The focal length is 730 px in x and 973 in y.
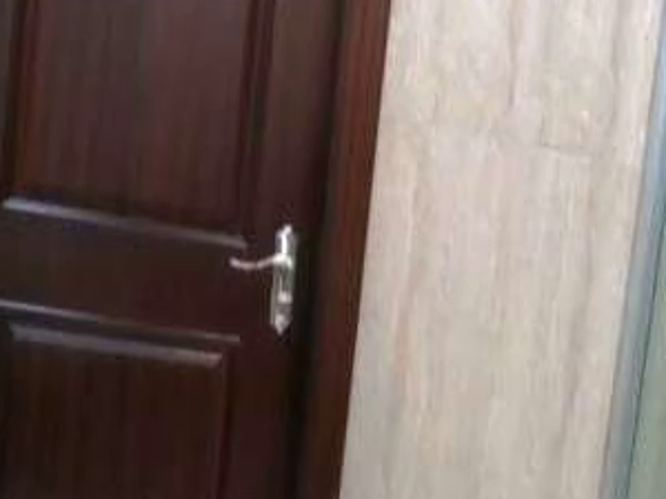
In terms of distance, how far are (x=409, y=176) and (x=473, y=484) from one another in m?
0.42

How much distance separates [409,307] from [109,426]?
1.783 ft

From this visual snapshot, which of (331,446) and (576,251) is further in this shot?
(576,251)

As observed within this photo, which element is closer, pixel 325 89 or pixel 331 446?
pixel 331 446

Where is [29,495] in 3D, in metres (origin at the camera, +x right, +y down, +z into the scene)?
(-0.528, 0.321, 1.213)

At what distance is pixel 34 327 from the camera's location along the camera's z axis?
1212 millimetres

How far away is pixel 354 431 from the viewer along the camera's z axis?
1232 mm

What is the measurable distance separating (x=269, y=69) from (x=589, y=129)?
0.57m

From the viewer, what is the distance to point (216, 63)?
4.186 ft

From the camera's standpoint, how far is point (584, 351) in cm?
131.6

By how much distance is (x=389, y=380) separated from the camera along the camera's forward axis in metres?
1.24

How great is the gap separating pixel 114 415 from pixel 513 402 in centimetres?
70.0

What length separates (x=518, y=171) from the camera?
129.1 cm

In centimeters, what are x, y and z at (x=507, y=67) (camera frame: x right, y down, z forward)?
(29.6, -23.3, 128.7)

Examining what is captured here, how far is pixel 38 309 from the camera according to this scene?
1.21 meters

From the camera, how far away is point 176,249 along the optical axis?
126.1 centimetres

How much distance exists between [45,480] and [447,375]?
71.0cm

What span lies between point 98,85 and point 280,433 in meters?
0.56

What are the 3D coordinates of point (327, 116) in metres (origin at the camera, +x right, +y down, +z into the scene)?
(-0.013, -0.174, 1.290)

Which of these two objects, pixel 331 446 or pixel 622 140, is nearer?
pixel 331 446

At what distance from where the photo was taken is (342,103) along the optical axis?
4.025ft
